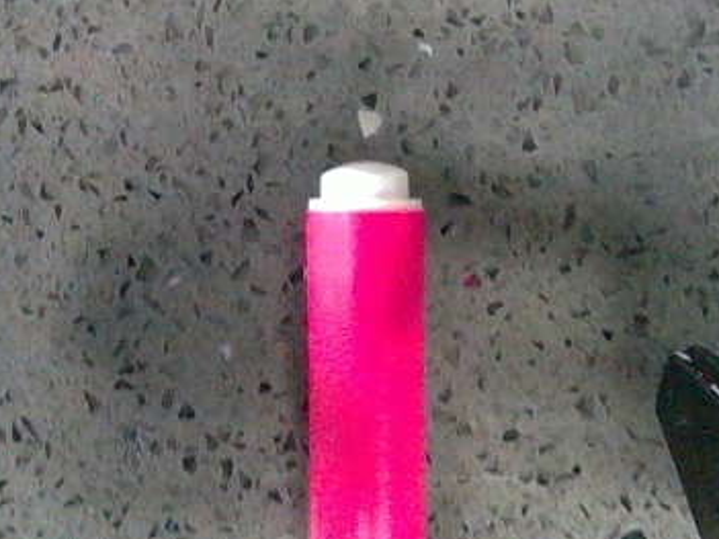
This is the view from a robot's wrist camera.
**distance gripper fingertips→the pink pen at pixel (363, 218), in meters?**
0.020

